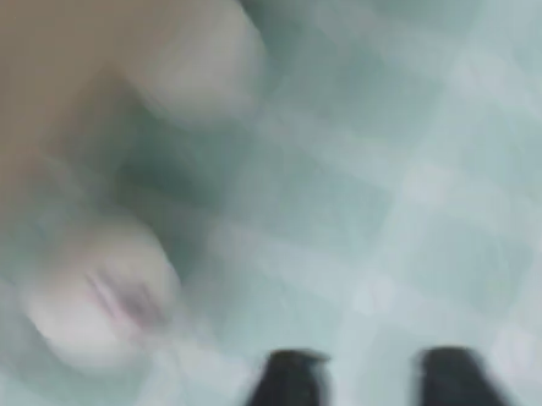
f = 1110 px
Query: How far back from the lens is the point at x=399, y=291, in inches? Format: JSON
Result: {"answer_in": 13.3}
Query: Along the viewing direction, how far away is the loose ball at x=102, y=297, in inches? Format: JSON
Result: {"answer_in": 11.6}
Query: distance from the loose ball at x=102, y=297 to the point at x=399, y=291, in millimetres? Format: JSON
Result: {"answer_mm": 93}
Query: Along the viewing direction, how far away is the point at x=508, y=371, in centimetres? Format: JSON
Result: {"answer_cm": 33.8}
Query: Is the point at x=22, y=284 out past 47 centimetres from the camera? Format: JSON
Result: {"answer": false}
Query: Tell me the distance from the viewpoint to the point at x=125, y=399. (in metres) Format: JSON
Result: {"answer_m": 0.333}
